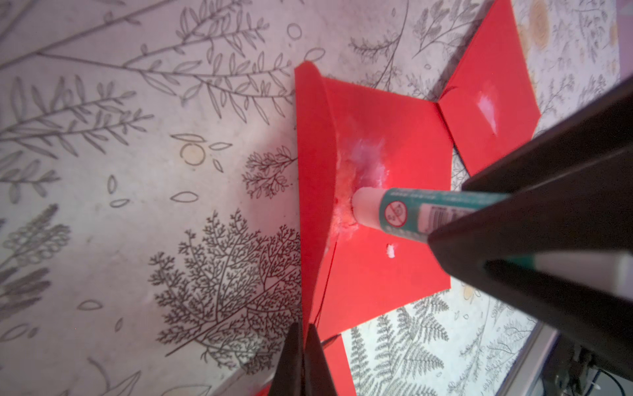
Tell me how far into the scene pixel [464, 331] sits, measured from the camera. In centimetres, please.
about 15.9 centimetres
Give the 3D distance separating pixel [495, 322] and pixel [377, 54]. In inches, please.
about 8.2 inches
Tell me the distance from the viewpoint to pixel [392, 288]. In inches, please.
about 4.8 inches
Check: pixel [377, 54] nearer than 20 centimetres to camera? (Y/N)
Y
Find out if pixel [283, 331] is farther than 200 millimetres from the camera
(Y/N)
N
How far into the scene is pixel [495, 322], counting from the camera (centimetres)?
about 18.0 centimetres
